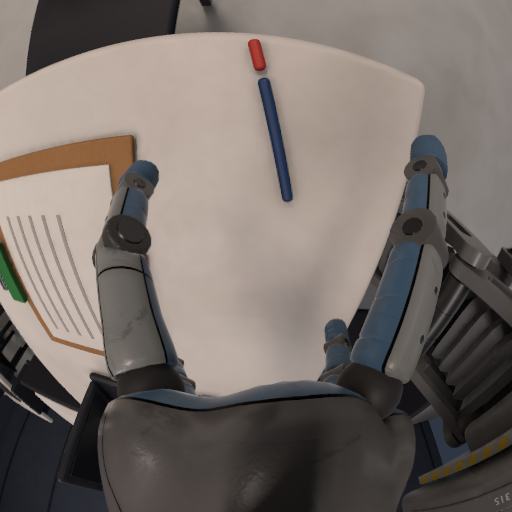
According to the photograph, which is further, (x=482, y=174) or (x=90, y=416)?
(x=482, y=174)

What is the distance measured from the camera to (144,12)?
273 millimetres

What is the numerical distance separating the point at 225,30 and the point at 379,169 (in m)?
0.901

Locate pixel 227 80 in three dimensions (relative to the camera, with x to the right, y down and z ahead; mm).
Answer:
(-27, -166, 181)

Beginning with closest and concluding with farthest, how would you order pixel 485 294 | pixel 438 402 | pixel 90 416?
pixel 485 294 → pixel 438 402 → pixel 90 416

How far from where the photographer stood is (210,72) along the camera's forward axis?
176 millimetres

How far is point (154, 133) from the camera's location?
206 mm

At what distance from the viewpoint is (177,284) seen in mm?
308

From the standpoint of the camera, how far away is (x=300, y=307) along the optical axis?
0.332m

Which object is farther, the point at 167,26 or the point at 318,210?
the point at 167,26

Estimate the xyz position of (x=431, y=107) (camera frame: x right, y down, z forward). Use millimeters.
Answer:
(815, -689, 733)

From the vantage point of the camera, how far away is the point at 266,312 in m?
0.336

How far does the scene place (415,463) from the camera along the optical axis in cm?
275.4

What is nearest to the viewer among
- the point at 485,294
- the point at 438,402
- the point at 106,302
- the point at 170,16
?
the point at 106,302

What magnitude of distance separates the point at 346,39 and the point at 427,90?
1.447 feet

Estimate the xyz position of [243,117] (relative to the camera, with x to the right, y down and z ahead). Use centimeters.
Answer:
(-1.2, -13.3, 20.2)

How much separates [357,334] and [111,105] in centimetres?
91.8

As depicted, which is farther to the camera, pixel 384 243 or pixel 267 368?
pixel 267 368

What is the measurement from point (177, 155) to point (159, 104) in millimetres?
59

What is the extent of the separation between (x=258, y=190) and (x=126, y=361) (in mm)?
223

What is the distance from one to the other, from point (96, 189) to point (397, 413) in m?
0.306

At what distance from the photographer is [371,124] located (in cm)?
20.0

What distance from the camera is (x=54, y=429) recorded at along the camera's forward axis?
259.4 cm
